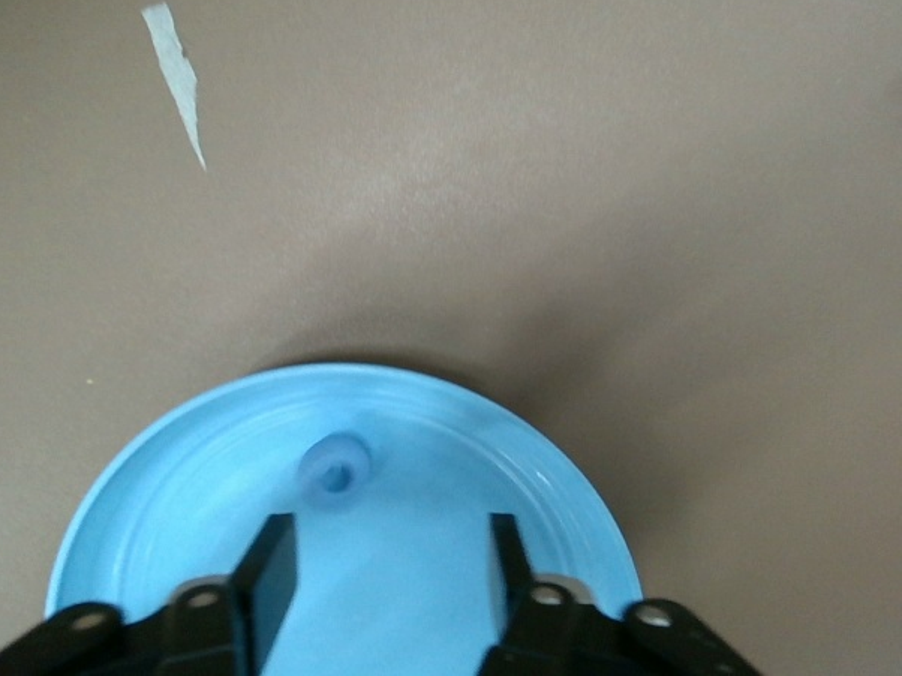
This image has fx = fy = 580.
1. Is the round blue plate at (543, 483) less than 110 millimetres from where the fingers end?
Yes
